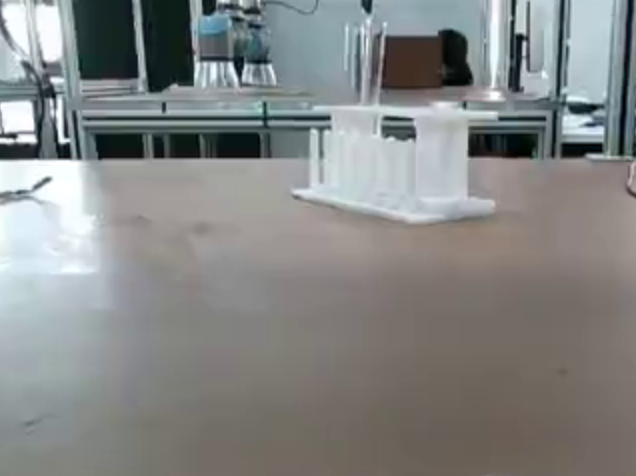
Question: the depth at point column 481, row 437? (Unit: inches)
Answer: 10.9 inches

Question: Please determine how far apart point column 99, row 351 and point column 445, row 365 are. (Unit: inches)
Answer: 6.6 inches

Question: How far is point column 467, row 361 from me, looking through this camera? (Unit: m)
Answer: 0.356 meters

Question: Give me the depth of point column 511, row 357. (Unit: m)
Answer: 0.356 meters

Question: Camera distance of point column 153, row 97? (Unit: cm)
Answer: 212.5 centimeters

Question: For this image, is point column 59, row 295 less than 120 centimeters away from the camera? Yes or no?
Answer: yes

